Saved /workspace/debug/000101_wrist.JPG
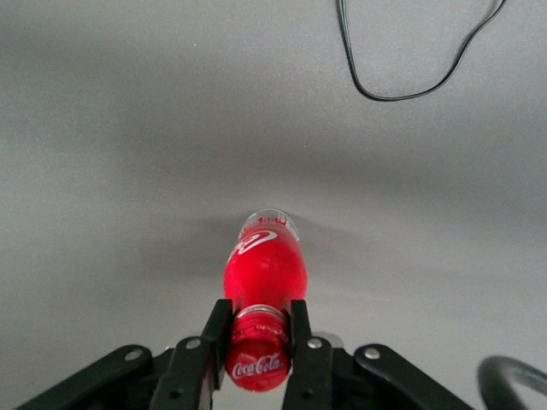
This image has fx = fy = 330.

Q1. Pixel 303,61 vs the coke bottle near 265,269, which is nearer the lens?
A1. Should be the coke bottle near 265,269.

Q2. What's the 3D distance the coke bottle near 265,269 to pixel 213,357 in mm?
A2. Roughly 62 mm in a straight line.

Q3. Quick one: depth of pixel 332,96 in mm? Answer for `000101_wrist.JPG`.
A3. Somewhere near 280 mm.

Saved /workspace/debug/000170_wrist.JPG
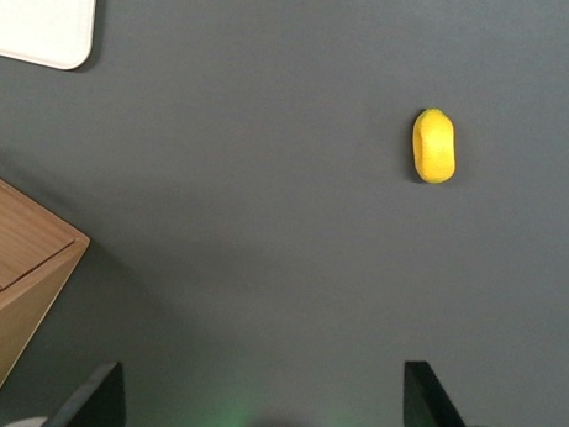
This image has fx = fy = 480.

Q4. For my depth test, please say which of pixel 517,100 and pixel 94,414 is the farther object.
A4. That would be pixel 517,100.

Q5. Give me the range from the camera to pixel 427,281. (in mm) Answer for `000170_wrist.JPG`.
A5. It's about 619 mm away.

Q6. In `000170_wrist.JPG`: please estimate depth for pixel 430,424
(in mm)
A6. It's 111 mm away.

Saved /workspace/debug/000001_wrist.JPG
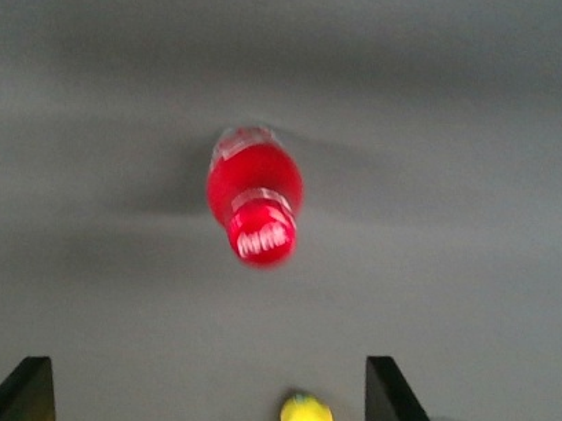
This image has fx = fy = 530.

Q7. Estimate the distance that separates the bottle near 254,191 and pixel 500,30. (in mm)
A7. About 254 mm.

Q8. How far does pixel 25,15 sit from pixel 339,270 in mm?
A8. My estimate is 290 mm.

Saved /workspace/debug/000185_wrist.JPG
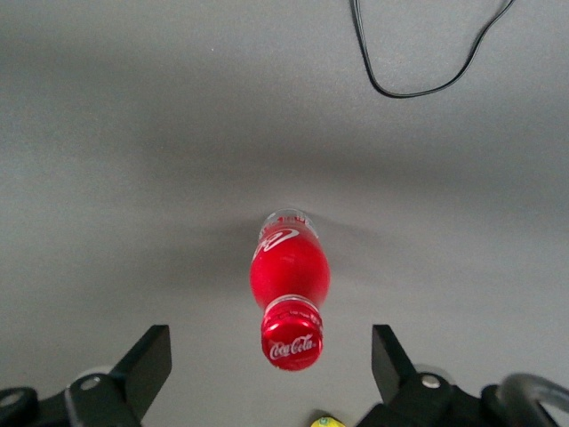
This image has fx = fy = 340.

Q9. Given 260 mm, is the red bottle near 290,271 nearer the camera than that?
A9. yep

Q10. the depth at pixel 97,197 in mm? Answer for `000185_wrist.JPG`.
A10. Close to 307 mm.

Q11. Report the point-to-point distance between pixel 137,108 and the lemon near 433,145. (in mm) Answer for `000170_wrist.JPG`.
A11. Somewhere around 348 mm.

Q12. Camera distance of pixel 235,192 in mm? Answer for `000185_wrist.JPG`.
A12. Pixel 235,192 sits about 309 mm away.

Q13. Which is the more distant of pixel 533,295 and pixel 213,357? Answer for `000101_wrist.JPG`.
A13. Pixel 533,295 is further.

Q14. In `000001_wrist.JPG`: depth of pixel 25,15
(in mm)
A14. Roughly 340 mm.

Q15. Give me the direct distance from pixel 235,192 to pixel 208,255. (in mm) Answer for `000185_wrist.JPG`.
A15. About 66 mm, straight-line.

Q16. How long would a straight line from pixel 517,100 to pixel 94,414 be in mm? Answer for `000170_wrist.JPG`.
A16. They're about 561 mm apart.

